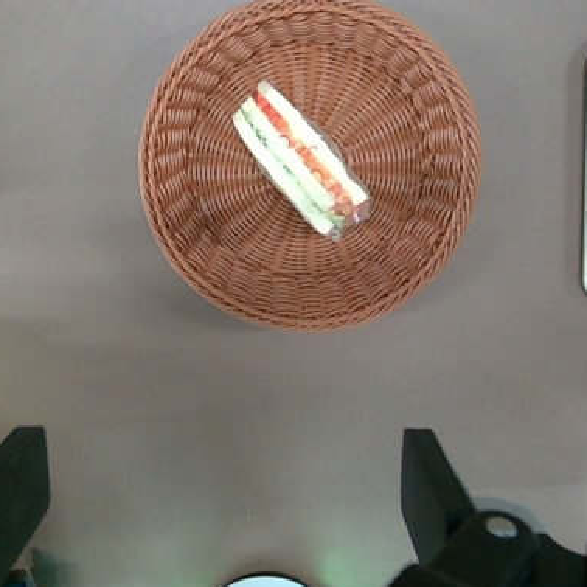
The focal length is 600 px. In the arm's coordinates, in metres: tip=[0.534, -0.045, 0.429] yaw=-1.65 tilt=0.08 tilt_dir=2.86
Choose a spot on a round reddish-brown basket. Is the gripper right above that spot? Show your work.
Round reddish-brown basket: pixel (193, 236)
Where the gripper would land: (265, 193)
Offset right in the picture ≈ -0.067 m
Offset up in the picture ≈ -0.036 m
Picture right, in the arm's axes = (cos(yaw), sin(yaw)) = (cos(-1.65), sin(-1.65)) = (-0.079, -0.997)
Picture up, in the arm's axes = (-sin(yaw), cos(yaw)) = (0.997, -0.079)
Move = offset right * picture right + offset up * picture up = -0.067 * (-0.079, -0.997) + (-0.036) * (0.997, -0.079) = (-0.031, 0.070) m
Goal = tip + move = (0.534, -0.045) + (-0.031, 0.070) = (0.503, 0.025) m
Length of the move = sqrt((-0.031)^2 + 0.070^2) = 0.077 m
Lined up (within 0.02 m)? 0.077 >= 0.02, so no
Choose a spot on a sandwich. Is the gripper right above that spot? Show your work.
Sandwich: pixel (302, 159)
Where the gripper would land: (265, 193)
Offset right in the picture ≈ 0.031 m
Offset up in the picture ≈ 0.041 m
Picture right, in the arm's axes = (cos(yaw), sin(yaw)) = (cos(-1.65), sin(-1.65)) = (-0.079, -0.997)
Picture up, in the arm's axes = (-sin(yaw), cos(yaw)) = (0.997, -0.079)
Move = offset right * picture right + offset up * picture up = 0.031 * (-0.079, -0.997) + 0.041 * (0.997, -0.079) = (0.038, -0.034) m
Goal = tip + move = (0.534, -0.045) + (0.038, -0.034) = (0.572, -0.079) m
Length of the move = sqrt(0.038^2 + (-0.034)^2) = 0.051 m
Lined up (within 0.02 m)? 0.051 >= 0.02, so no
